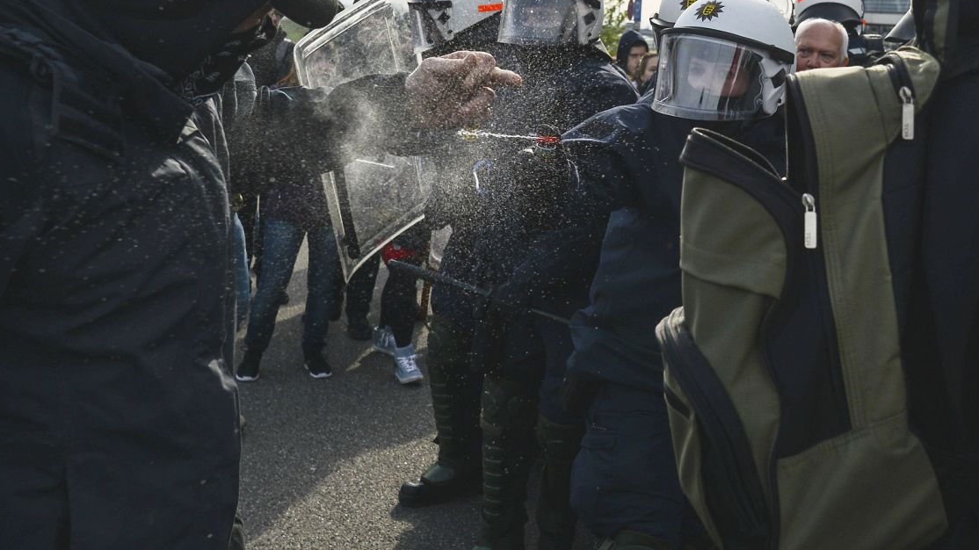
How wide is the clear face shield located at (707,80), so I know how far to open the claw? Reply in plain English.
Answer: I'd estimate 0.24 m.
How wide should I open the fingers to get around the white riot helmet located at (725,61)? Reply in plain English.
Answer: I'd put it at 0.29 m.
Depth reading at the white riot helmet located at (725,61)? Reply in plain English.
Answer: The camera is 3.00 m from the white riot helmet located at (725,61).
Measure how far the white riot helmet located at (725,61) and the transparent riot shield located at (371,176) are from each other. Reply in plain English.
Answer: 1.00 m
